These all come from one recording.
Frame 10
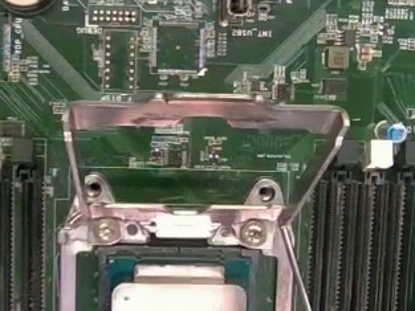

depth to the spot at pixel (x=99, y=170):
16.8 centimeters
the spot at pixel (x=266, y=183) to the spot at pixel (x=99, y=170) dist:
5.5 centimeters
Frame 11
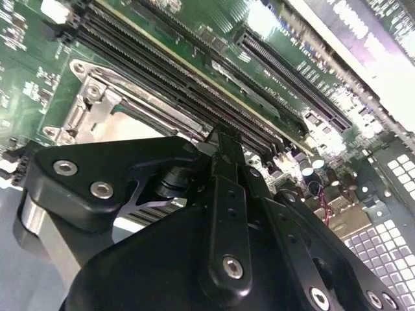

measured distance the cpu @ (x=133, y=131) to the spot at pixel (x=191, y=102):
4.2 centimeters
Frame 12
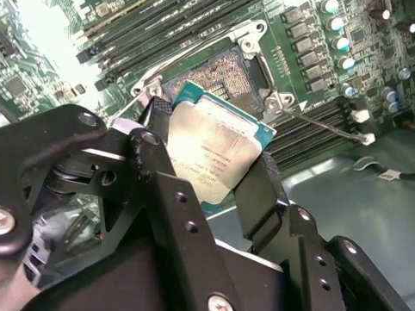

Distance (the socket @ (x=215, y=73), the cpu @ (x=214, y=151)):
10.6 centimeters
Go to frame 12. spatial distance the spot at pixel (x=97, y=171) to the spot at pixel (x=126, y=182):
1.0 centimeters
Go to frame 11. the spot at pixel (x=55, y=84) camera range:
15.0 centimeters
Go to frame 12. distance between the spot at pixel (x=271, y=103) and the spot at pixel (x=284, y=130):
2.6 centimeters
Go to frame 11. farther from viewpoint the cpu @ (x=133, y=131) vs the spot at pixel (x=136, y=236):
the cpu @ (x=133, y=131)
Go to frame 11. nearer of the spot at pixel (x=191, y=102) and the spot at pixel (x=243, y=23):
the spot at pixel (x=243, y=23)
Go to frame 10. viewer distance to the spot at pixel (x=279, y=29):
17.3 centimeters
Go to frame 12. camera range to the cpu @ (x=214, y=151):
14.9 centimeters
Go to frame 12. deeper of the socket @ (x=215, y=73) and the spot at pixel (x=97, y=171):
the socket @ (x=215, y=73)
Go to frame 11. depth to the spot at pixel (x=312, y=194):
19.3 centimeters
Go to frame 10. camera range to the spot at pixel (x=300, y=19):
17.4 centimeters
